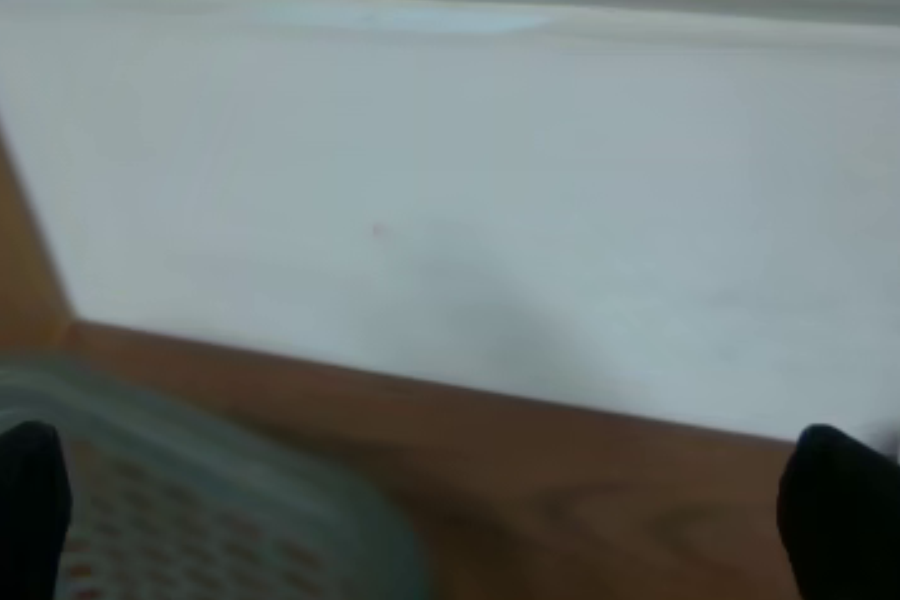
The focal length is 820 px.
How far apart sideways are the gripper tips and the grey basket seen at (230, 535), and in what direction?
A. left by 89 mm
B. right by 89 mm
A
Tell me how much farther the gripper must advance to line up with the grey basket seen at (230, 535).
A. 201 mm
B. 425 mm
A
